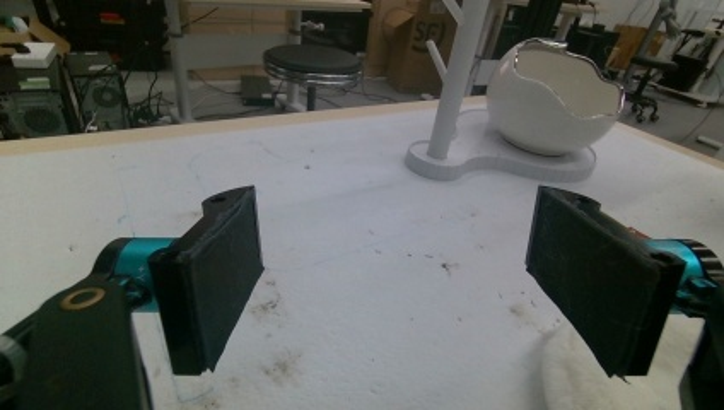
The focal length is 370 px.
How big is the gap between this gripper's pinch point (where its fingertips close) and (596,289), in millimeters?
54

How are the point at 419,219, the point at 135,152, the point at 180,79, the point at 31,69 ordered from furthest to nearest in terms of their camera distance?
the point at 180,79, the point at 31,69, the point at 135,152, the point at 419,219

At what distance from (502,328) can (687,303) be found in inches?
6.08

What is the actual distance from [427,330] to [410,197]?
0.14 metres

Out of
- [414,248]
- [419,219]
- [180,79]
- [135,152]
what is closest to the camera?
[414,248]

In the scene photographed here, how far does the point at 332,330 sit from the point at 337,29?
2685mm

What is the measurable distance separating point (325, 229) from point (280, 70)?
927mm

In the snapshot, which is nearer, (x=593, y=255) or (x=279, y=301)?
(x=593, y=255)

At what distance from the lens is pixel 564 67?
412 mm

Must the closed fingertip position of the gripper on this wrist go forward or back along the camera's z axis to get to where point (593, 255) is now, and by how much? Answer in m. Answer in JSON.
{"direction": "back", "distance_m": 0.033}

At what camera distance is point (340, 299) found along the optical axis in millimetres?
215

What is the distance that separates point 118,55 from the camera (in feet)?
7.41

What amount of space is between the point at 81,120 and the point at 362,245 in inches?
59.56

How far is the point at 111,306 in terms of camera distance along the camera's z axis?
6.0 centimetres

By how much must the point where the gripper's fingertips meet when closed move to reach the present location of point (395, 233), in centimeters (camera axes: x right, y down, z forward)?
(1.5, 1.3, 16.1)

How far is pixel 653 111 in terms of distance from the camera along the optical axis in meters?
3.26

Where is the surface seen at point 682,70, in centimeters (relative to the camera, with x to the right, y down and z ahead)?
(308.4, -129.4, 354.7)

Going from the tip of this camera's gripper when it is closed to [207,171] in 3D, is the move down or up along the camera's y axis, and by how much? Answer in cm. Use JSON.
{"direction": "up", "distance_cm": 3.5}

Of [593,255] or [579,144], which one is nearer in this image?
[593,255]

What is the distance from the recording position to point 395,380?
7.01 inches

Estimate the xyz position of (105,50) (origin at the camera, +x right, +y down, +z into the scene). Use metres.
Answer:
(-1.553, -0.934, 2.219)

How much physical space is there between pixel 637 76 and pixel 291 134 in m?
4.28

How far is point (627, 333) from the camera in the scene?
0.07 meters

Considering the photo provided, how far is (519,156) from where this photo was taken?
15.30 inches

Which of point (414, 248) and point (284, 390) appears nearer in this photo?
point (284, 390)

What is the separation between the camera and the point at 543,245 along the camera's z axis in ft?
0.33

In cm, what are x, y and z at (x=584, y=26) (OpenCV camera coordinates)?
(176.9, -142.0, 292.0)
